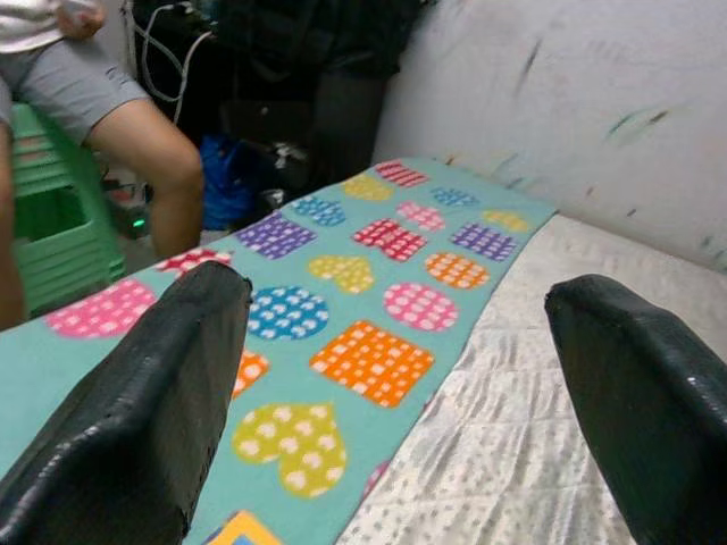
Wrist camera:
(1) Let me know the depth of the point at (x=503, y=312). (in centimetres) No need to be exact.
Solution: 79 cm
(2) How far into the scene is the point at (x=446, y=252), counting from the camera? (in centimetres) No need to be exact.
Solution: 93 cm
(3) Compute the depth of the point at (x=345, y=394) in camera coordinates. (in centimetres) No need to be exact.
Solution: 57 cm
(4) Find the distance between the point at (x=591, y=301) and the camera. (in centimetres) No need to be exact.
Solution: 9 cm
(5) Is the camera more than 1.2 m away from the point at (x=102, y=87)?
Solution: No
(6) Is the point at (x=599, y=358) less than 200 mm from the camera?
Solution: Yes
